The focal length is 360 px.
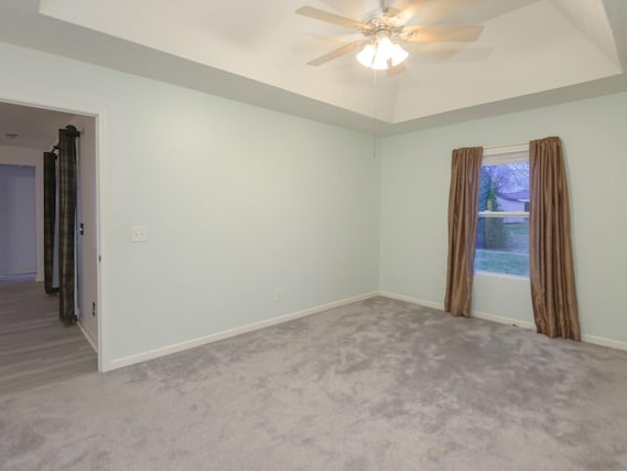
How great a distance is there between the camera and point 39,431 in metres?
2.05

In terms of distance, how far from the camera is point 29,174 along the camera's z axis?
7.18 m

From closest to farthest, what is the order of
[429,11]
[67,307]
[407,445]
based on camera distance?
[407,445] < [429,11] < [67,307]

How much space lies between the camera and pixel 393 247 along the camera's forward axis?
16.6ft

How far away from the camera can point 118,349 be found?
2.88m

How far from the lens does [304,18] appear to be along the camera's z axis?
2.81 m

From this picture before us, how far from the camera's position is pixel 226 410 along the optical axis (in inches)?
89.5

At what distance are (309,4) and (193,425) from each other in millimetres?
3061

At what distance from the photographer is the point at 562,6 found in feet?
8.23

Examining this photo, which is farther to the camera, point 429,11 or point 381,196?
point 381,196

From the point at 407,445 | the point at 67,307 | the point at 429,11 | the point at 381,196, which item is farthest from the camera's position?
the point at 381,196

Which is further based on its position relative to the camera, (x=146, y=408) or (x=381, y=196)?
(x=381, y=196)

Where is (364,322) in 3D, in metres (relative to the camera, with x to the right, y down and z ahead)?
(0.58, 0.99, 4.04)

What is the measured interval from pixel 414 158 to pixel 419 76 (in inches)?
45.3

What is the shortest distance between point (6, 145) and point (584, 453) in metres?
8.48

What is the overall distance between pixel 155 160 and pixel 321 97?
5.40 ft

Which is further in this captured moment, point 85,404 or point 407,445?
point 85,404

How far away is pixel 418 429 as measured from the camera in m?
2.09

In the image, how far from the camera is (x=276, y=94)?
331 centimetres

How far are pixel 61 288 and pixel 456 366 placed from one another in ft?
13.5

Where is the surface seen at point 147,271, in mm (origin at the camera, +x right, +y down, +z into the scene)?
(-1395, 305, 3014)

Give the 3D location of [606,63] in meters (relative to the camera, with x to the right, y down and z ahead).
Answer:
(2.31, -1.35, 2.79)

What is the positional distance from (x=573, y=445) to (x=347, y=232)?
3183mm
